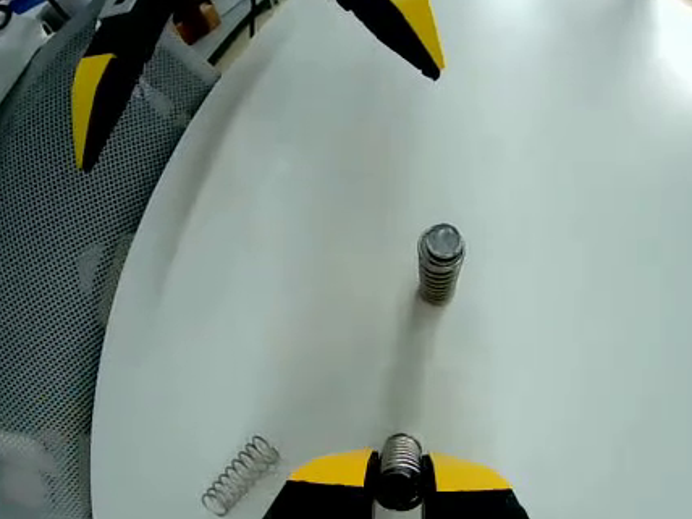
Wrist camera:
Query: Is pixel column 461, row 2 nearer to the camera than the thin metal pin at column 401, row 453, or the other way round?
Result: The thin metal pin at column 401, row 453, by the look of it.
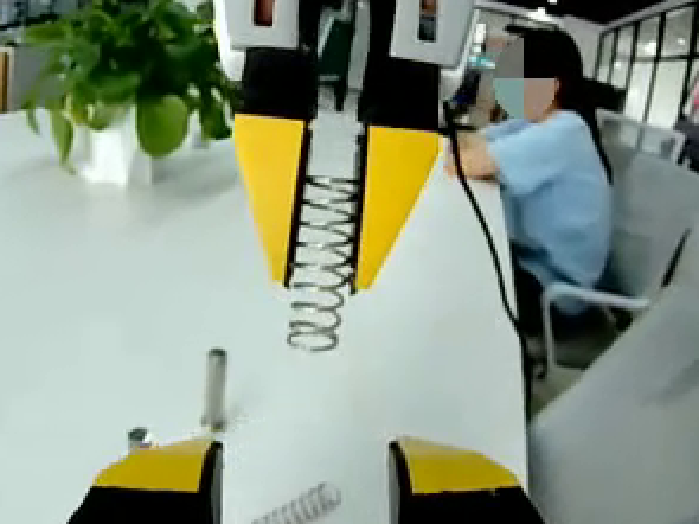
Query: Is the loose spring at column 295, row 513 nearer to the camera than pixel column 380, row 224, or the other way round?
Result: Pixel column 380, row 224, by the look of it.
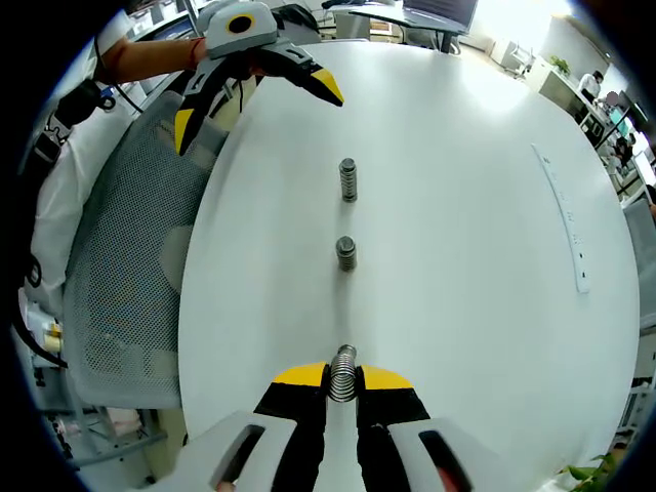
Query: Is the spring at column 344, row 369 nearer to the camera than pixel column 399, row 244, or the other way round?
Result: The spring at column 344, row 369, by the look of it.
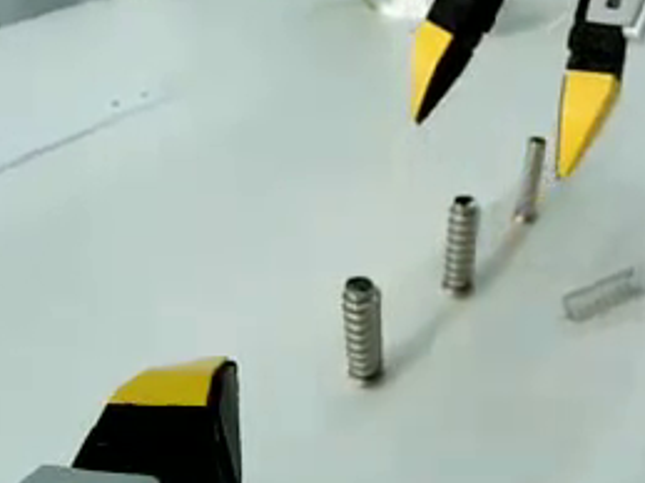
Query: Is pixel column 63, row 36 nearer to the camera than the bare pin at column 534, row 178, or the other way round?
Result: The bare pin at column 534, row 178, by the look of it.
